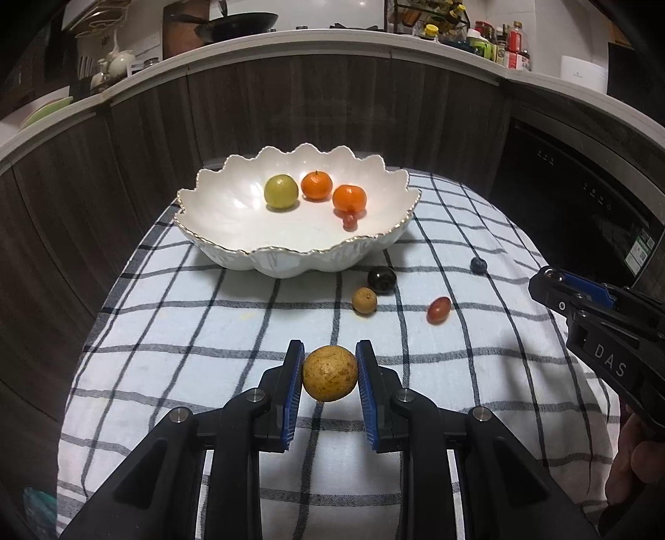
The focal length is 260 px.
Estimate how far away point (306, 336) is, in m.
0.210
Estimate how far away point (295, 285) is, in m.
0.252
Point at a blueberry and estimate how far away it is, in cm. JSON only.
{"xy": [478, 264], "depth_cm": 25.7}
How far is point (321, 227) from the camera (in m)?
0.309
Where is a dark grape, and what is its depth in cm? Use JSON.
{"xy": [381, 279], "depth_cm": 23.4}
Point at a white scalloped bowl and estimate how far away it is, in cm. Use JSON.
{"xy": [232, 232], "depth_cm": 30.0}
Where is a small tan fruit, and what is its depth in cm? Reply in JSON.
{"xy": [364, 300], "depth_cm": 21.7}
